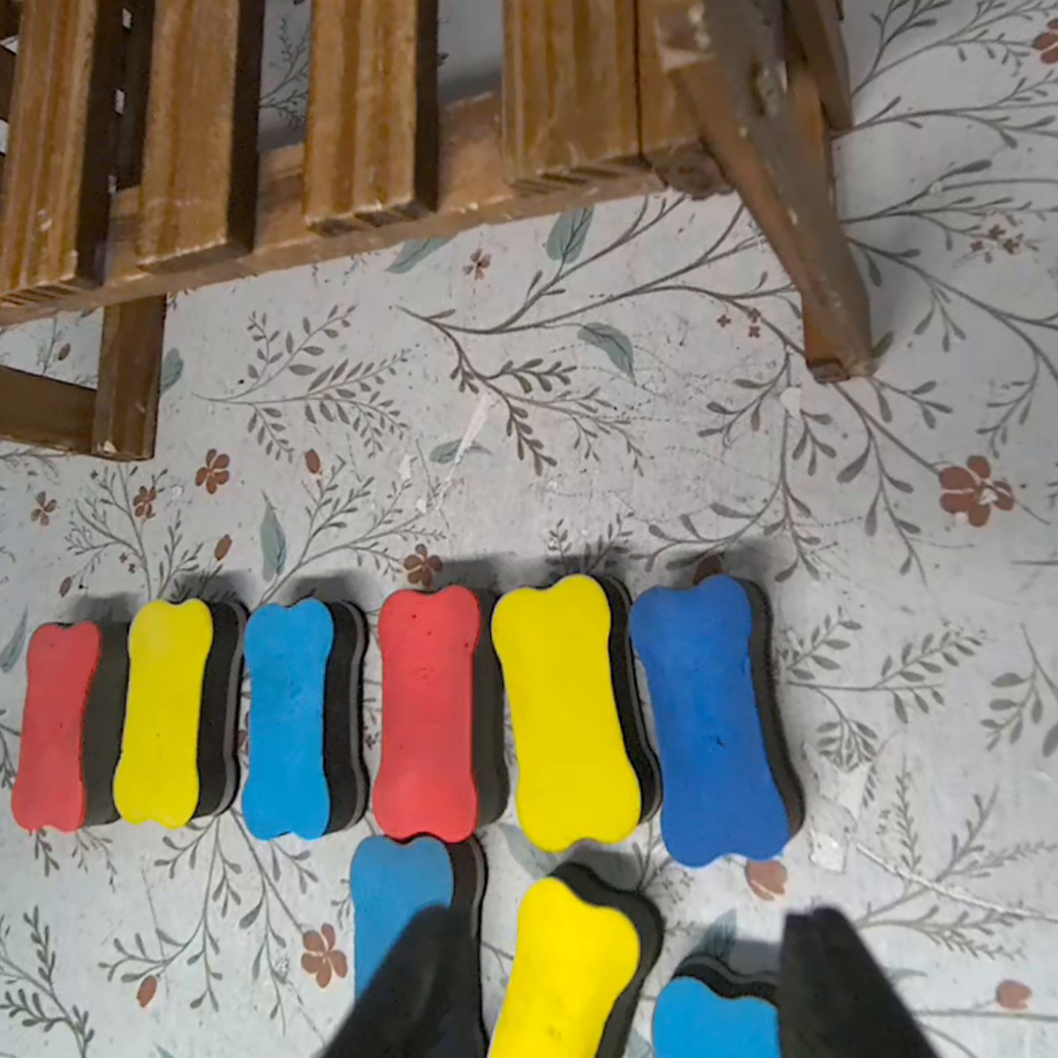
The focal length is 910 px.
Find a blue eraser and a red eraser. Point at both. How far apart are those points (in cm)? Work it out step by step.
Blue eraser: pixel (696, 630), depth ≈ 25.6 cm
Red eraser: pixel (436, 793), depth ≈ 27.8 cm
Gap across the image ≈ 9.3 cm
Depth gap = 27.8 − 25.6 = 2.2 cm
Straight-line distance = √(gap across the image² + depth gap²) = √(9.3² + 2.2²) = 9.6 cm
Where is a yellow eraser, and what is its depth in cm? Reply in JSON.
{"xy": [588, 933], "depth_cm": 25.3}
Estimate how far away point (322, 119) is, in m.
0.17
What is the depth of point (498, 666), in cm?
28.8
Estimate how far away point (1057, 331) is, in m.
0.26
